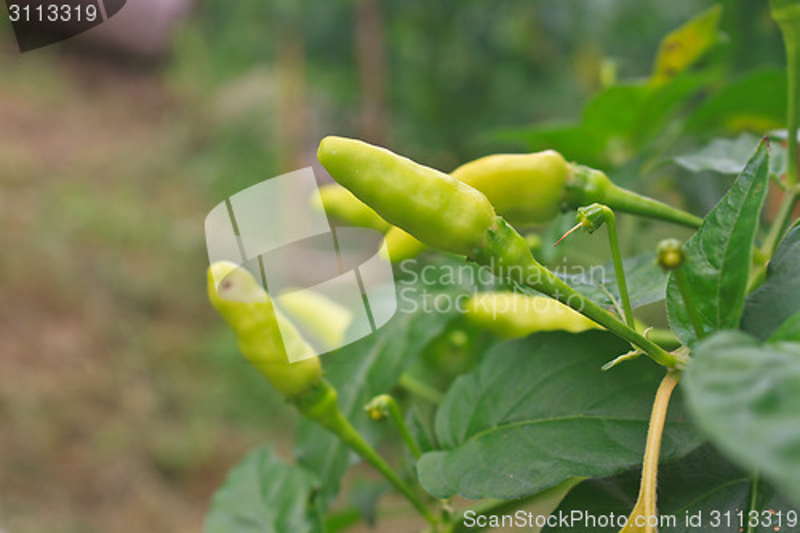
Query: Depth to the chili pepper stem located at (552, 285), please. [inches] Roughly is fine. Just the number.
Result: 6
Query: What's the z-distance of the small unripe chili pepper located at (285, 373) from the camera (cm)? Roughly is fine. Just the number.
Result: 19
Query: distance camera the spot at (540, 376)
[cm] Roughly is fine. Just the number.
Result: 17
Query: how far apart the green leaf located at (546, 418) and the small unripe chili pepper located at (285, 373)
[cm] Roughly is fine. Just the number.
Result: 5
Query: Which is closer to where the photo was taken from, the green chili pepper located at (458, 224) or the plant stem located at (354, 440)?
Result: green chili pepper
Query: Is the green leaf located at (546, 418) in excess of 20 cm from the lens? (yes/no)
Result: No.
